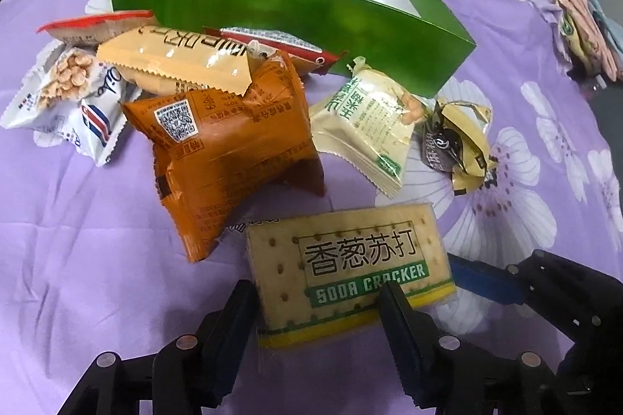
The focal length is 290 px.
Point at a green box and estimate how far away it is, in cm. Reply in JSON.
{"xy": [275, 17], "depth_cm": 15.7}
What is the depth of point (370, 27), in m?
0.168
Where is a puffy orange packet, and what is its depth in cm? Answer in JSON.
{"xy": [228, 154], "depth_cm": 10.0}
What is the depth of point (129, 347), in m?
0.097
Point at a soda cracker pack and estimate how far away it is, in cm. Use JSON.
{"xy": [350, 267], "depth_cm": 12.4}
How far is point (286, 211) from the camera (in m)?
0.150
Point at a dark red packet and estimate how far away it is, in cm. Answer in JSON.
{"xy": [294, 50], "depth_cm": 14.1}
